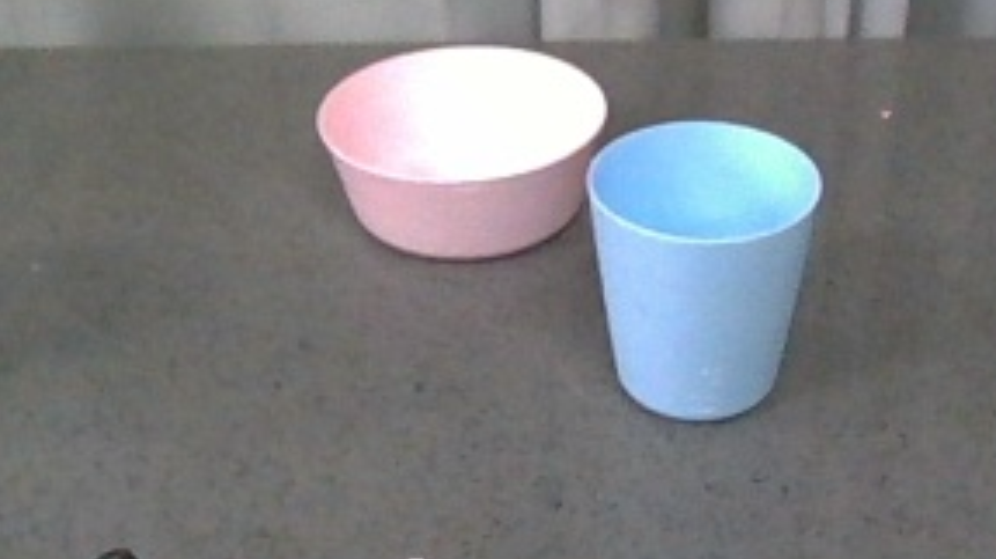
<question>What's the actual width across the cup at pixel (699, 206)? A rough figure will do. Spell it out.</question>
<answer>six centimetres</answer>
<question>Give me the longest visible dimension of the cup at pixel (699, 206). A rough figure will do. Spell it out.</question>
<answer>ten centimetres</answer>
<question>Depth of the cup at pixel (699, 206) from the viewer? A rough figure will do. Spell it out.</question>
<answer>fifty centimetres</answer>
